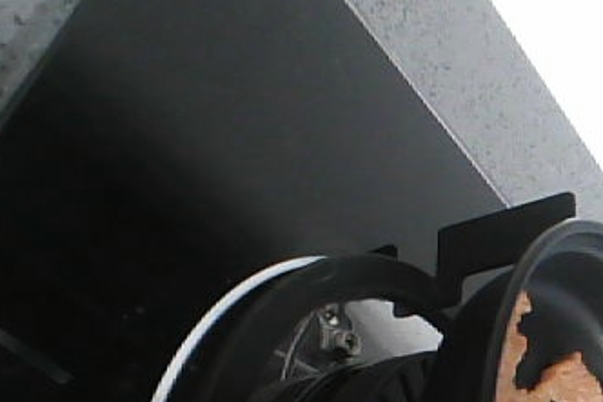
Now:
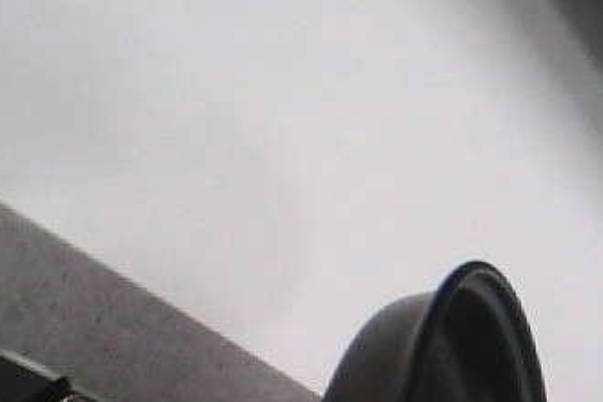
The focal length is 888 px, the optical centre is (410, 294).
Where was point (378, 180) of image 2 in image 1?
out of view
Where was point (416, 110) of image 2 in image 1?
out of view
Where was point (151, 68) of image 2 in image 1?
out of view
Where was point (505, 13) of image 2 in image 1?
out of view
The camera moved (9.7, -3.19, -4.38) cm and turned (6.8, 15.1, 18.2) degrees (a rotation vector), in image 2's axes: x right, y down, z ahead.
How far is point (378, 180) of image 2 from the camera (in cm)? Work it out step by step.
Same point in image 1: out of view, so can't triangulate
Depth by eye ≈ 50.0 cm
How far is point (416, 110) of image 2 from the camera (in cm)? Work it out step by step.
Same point in image 1: out of view, so can't triangulate
Depth by eye ≈ 47.1 cm
